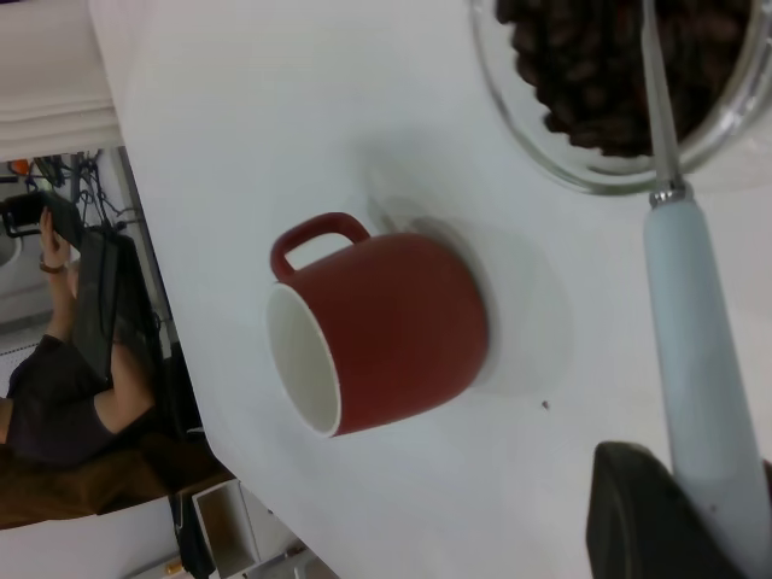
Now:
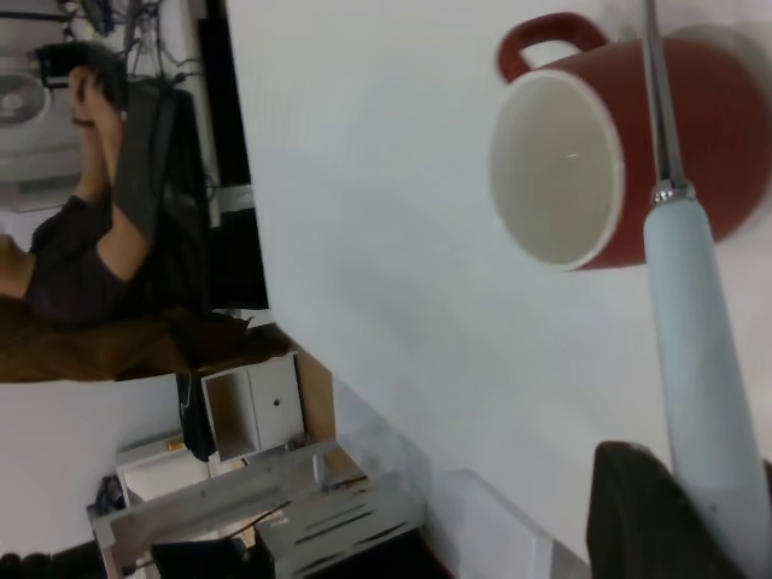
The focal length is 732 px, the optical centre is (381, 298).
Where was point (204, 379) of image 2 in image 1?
[195, 497]
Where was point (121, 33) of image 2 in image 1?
[69, 186]
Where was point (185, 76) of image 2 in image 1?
[125, 224]
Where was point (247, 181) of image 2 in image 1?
hidden
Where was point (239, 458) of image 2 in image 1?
[240, 574]
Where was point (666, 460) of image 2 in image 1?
[489, 574]
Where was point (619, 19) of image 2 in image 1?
[378, 210]
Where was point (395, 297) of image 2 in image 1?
[291, 430]
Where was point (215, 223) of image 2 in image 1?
[167, 354]
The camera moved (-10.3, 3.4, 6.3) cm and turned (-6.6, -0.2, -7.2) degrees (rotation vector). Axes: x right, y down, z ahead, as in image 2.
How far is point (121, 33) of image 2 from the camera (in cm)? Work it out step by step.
Same point in image 1: (69, 186)
Lens distortion: small
With the camera's turn undone = (69, 186) rotated by (6.6, 0.2, 7.2) degrees = (86, 59)
Disparity in x = 86 − 121 = -35 px
Pixels from centre = 86 − 381 = -295 px
Depth = (focal length × move right − pixels from centre × move ahead) / disparity = (732 × (-10.3) − (-295) × 6.3) / (-35) = (-7539.6 − (-1858.5)) / (-35) = -5681.1 / (-35) = 162.3 cm
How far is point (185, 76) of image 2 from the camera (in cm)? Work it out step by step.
Same point in image 1: (125, 224)
Lens distortion: small
With the camera's turn undone = (125, 224) rotated by (6.6, 0.2, 7.2) degrees = (139, 105)
Disparity in x = 139 − 185 = -46 px
Pixels from centre = 139 − 381 = -242 px
Depth = (focal length × move right − pixels from centre × move ahead) / disparity = (732 × (-10.3) − (-242) × 6.3) / (-46) = (-7539.6 − (-1524.6)) / (-46) = -6015 / (-46) = 130.8 cm
